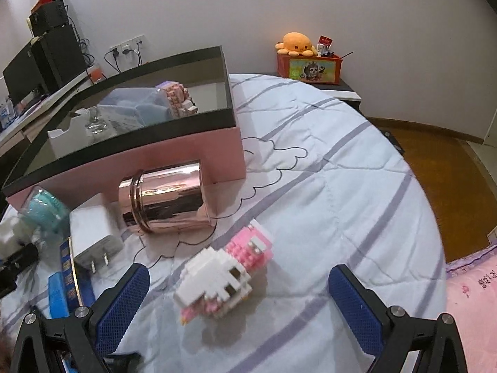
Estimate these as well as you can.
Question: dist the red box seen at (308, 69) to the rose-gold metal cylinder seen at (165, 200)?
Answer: 109.7 centimeters

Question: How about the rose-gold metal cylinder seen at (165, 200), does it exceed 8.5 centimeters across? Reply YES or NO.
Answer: NO

